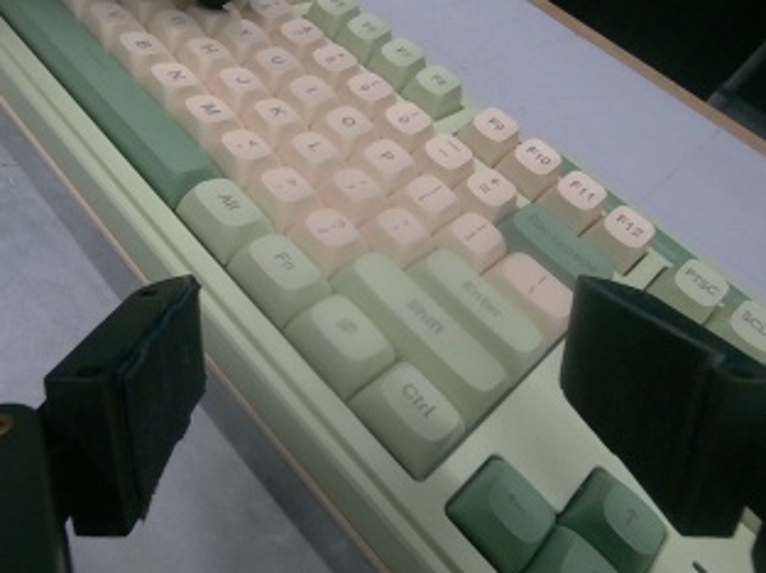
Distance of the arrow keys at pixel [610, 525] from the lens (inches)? 4.4 in
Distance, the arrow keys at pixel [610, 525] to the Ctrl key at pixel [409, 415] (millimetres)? 48 mm
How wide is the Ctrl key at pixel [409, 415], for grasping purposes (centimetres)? 2.2 cm
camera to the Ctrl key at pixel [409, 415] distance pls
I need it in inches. 4.6 in
